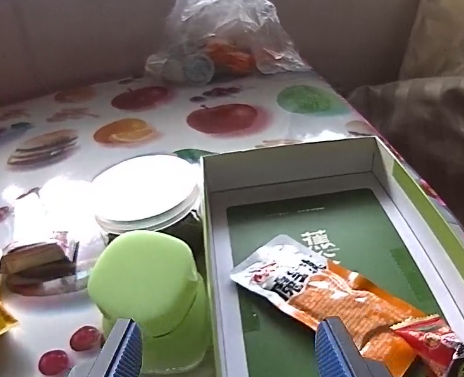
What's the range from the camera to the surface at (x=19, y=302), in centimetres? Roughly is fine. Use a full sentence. From the lens, the surface at (x=19, y=302) is about 24 centimetres away.
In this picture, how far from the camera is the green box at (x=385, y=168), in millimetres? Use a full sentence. In this image, the depth of the green box at (x=385, y=168) is roughly 298 millimetres.
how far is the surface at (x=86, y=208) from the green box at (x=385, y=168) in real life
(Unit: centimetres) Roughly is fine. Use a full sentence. Taking depth into account, the green box at (x=385, y=168) and the surface at (x=86, y=208) are 26 centimetres apart.
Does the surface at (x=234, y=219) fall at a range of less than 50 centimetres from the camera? Yes
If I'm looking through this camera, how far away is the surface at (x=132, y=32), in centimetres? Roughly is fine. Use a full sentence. The surface at (x=132, y=32) sits 63 centimetres from the camera.
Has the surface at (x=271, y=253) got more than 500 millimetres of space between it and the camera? No
